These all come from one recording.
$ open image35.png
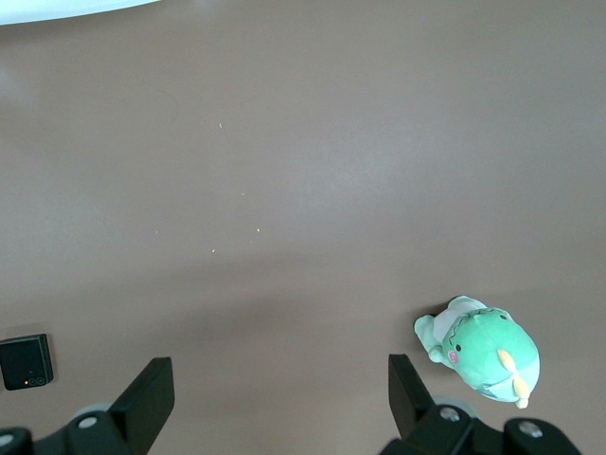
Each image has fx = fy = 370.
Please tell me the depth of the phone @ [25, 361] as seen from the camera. Depth: 598 millimeters.
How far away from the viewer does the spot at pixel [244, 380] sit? 613 millimeters or so.
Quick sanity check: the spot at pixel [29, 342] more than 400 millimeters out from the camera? yes
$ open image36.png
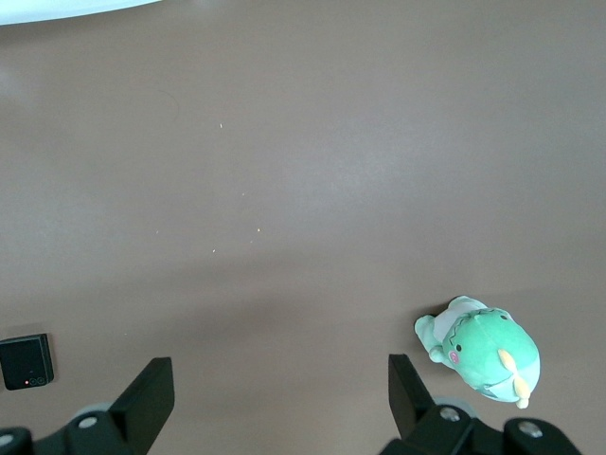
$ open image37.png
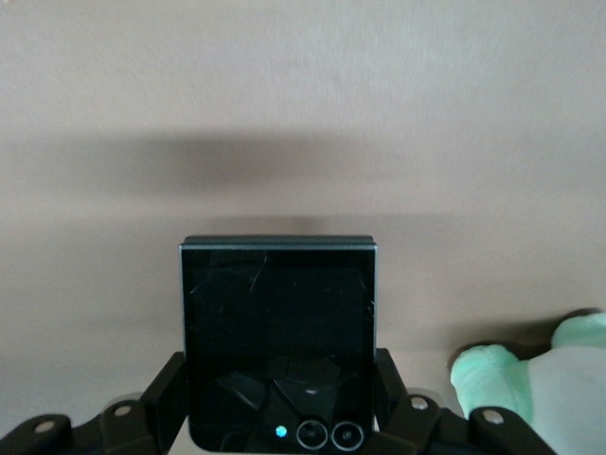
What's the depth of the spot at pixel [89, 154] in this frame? 186 millimeters.
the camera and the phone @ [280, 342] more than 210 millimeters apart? no
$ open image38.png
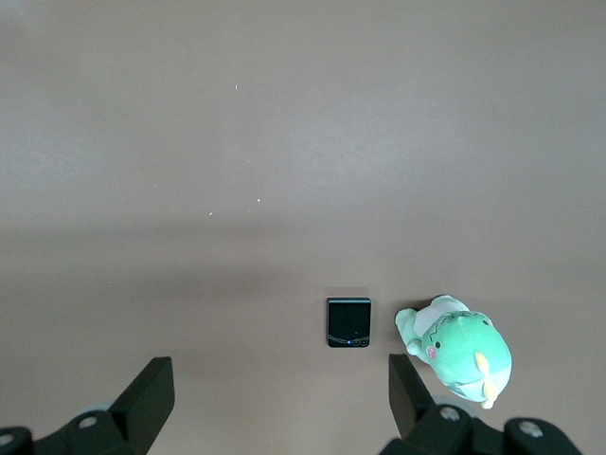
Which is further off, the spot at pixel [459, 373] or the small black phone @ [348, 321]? That would be the small black phone @ [348, 321].
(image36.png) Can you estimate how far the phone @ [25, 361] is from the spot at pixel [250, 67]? roughly 603 millimeters
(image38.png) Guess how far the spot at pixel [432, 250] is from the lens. The depth is 608 millimeters.
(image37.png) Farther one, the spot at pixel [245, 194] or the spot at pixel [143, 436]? It would be the spot at pixel [245, 194].
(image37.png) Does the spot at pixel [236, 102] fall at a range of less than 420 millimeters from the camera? yes
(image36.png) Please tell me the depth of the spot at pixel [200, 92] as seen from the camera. 582 millimeters from the camera.
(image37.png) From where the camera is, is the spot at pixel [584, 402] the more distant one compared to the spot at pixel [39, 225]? no
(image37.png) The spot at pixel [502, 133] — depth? Estimated at 184 millimeters.
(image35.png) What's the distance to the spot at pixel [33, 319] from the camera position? It's about 609 millimeters away.
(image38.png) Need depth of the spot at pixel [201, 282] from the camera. It's 609 millimeters away.
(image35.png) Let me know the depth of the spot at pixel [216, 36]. About 576 millimeters.
